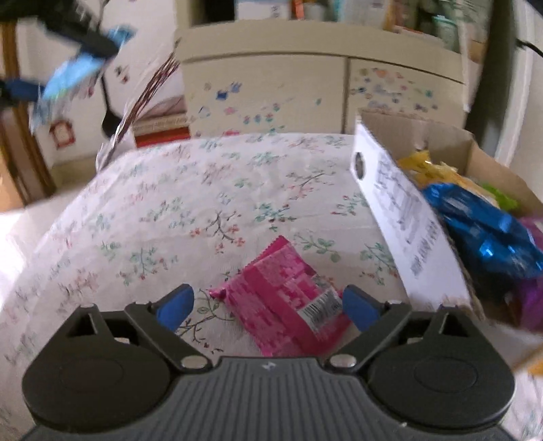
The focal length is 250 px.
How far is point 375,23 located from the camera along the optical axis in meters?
0.28

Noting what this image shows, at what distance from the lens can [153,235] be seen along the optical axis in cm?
22.6

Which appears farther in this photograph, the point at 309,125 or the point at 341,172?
the point at 309,125

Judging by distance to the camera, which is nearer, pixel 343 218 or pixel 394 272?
pixel 394 272

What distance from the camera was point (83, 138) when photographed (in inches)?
33.99

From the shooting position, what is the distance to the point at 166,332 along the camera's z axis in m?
0.07

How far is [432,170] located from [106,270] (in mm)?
319

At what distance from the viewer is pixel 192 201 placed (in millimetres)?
266

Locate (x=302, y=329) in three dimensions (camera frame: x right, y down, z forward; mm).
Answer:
(17, 52, 122)

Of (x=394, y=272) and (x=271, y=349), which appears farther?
(x=394, y=272)

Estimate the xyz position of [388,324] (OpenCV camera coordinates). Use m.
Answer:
(0.039, 0.031, 0.071)

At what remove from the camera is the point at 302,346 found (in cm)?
12.1

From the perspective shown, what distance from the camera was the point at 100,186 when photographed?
31.9 centimetres

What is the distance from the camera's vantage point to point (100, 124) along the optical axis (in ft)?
2.73

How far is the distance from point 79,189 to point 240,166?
1019 millimetres

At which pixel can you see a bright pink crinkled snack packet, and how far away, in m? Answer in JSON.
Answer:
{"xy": [285, 299], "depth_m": 0.129}

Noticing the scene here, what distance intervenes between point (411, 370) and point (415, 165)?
22.7 centimetres

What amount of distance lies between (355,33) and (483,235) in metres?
0.36
